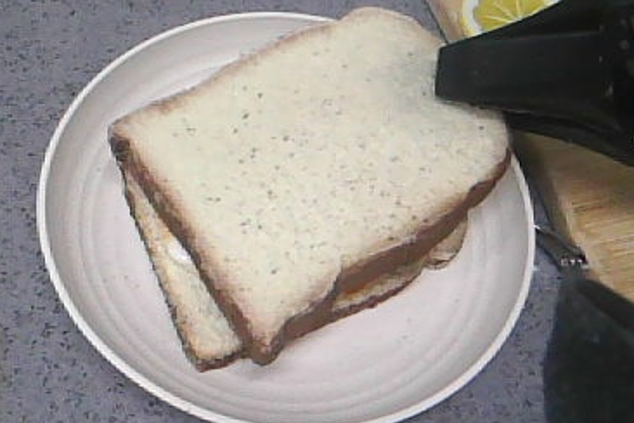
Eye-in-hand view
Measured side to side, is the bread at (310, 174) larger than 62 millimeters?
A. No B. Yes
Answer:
B
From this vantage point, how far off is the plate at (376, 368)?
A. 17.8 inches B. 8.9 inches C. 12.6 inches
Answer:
C
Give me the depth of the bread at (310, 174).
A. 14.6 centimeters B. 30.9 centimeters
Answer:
B
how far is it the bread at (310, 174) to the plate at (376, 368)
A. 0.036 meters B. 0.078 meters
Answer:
B
